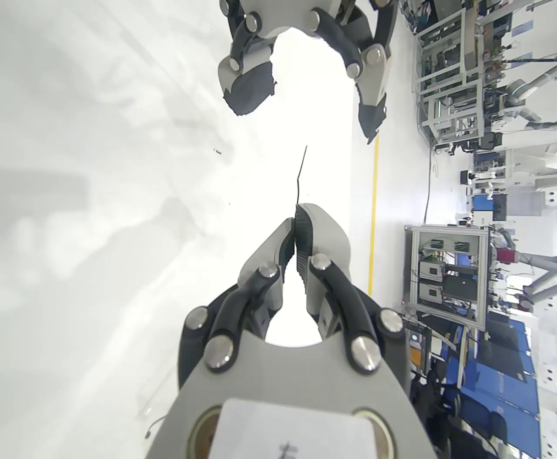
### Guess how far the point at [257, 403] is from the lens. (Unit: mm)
47 millimetres.

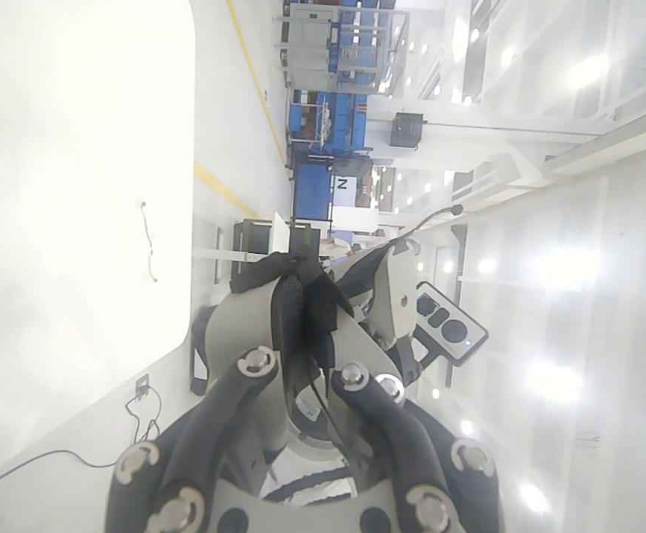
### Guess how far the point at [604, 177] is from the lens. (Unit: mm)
4484 millimetres.

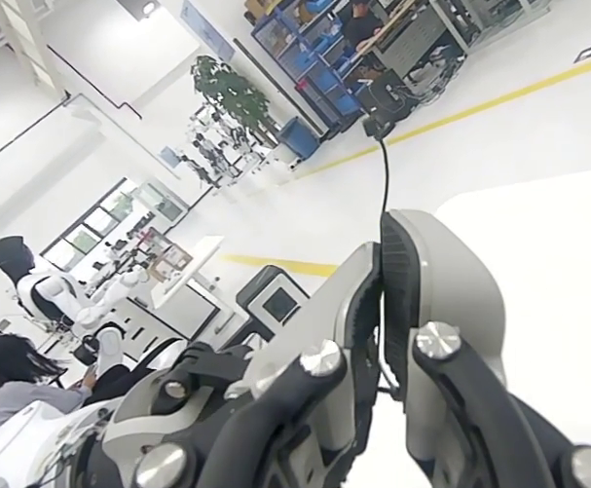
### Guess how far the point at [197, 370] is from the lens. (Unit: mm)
183 millimetres.

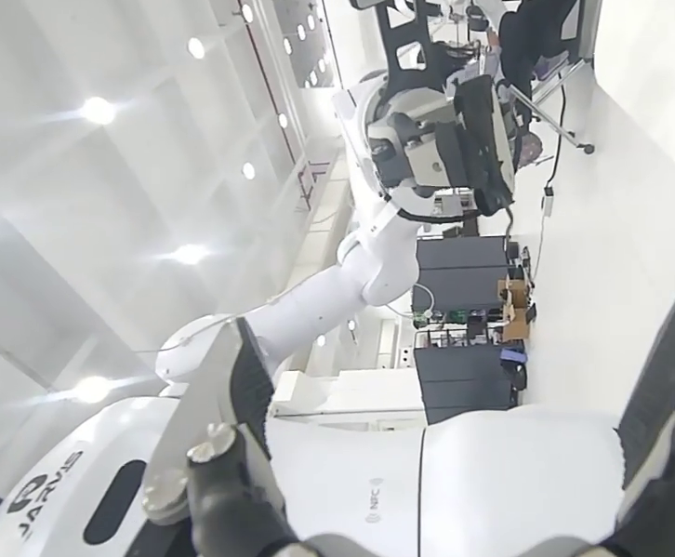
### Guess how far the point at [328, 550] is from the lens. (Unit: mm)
63 millimetres.

